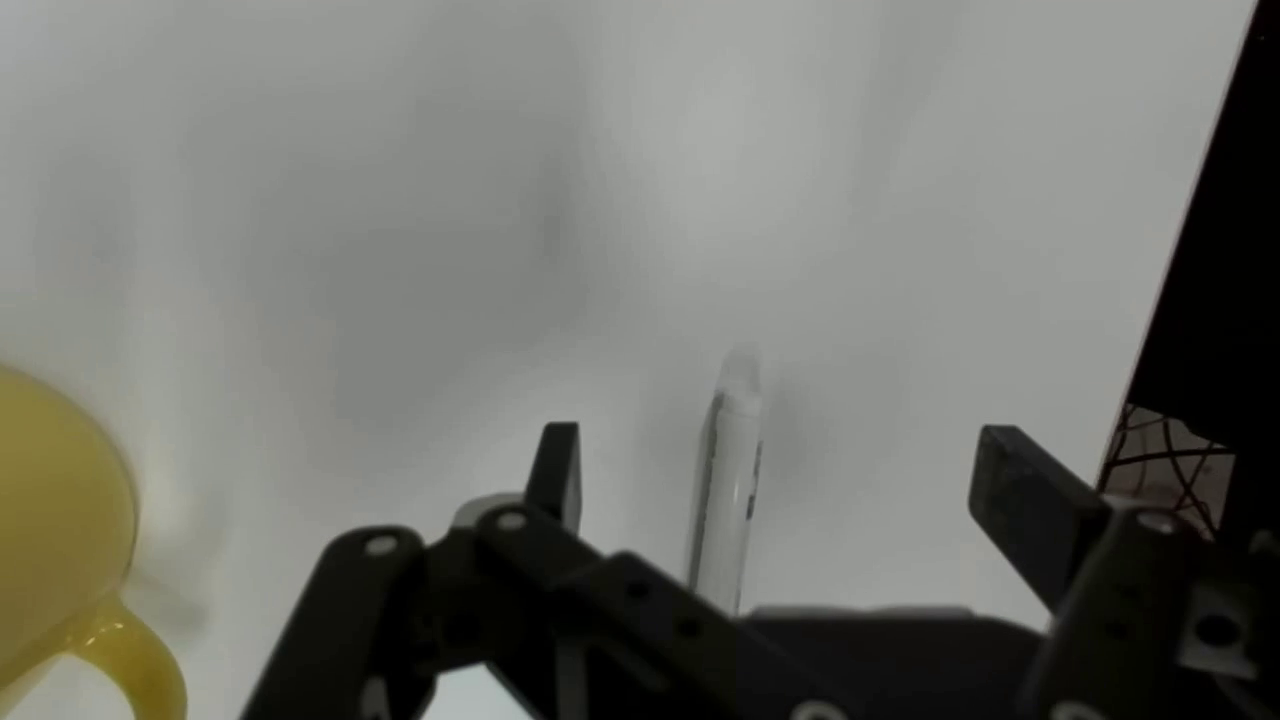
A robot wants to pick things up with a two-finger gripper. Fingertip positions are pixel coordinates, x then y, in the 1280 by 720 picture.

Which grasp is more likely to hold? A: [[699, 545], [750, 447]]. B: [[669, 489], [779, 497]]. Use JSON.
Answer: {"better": "B", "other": "too_narrow"}

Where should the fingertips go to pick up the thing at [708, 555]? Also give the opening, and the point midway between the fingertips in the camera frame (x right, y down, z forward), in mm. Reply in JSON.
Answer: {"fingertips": [[669, 494], [778, 499]], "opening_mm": 37, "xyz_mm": [26, 43, 237]}

